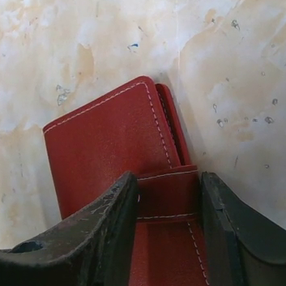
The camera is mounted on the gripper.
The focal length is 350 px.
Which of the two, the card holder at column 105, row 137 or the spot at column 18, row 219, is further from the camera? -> The spot at column 18, row 219.
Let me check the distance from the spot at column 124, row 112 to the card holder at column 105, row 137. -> 1.7 centimetres.
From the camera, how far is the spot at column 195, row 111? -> 15.6 centimetres.
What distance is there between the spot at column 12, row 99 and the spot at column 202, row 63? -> 14.0 centimetres.
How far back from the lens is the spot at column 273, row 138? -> 13.5 centimetres.
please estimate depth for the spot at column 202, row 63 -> 15.3 centimetres.
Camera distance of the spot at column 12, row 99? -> 23.9 centimetres.
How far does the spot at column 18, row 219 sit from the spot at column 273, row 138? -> 17.5 centimetres.
